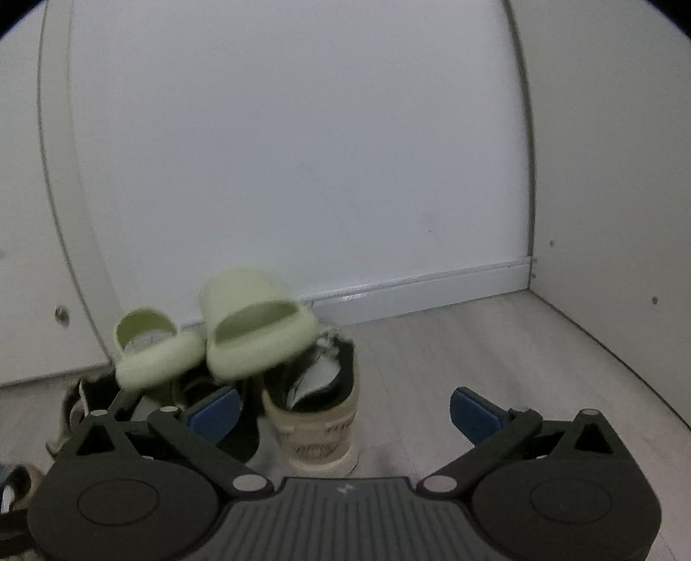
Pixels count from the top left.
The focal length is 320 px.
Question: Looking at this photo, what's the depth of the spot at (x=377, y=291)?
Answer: About 512mm.

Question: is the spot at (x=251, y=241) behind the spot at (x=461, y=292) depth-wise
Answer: No.

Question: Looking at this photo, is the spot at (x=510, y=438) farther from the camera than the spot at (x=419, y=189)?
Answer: No.

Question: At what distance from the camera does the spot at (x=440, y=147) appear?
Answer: About 434mm.

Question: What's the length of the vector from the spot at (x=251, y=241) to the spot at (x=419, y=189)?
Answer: About 266mm.

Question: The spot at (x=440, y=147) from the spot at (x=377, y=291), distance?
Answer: About 252mm.

